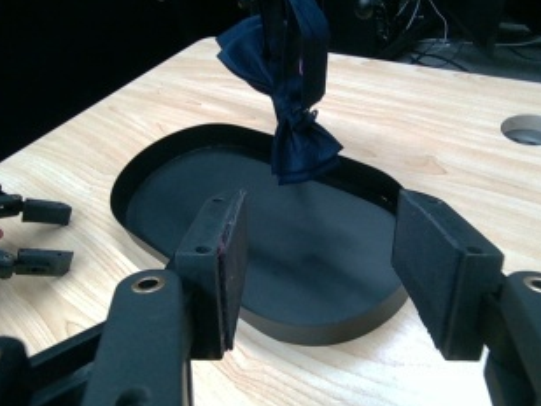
the tray at (182, 161) distance from the spot at (161, 23) ... 103.9 cm
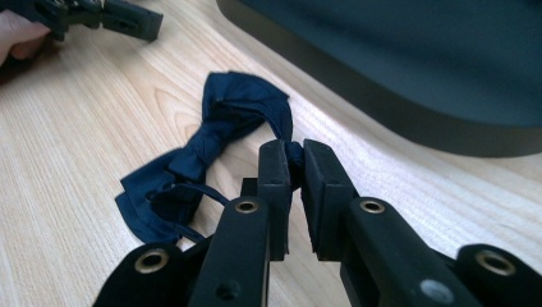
the spot at (284, 18) distance from the tray wall at (385, 96) ... 11.5 cm
